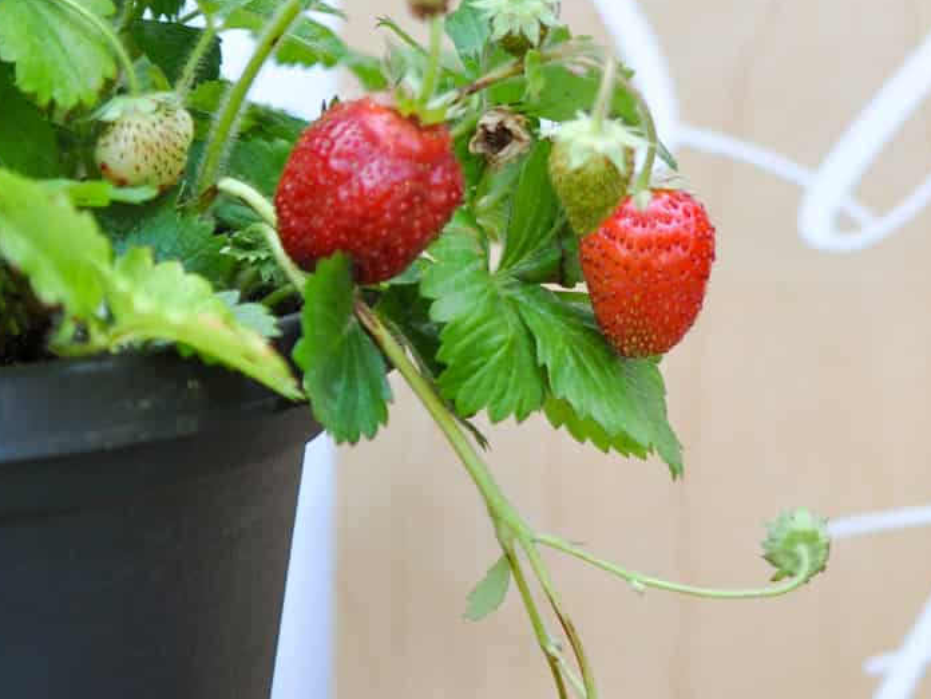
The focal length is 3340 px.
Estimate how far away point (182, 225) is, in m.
0.42
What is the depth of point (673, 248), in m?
0.42
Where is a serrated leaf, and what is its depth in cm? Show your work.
Position in the image: (478, 328)
Edges: (446, 226), (511, 422)
Size in pixels = sqrt((511 - 446)^2 + (422 - 226)^2) = 206 px
Real size: about 2.6 cm
Distance = focal length * real size / size in pixels = 3340 * 2.6 / 206 = 42.2 cm
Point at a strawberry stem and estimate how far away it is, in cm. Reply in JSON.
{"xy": [503, 526], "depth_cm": 43.5}
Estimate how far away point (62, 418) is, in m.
0.39
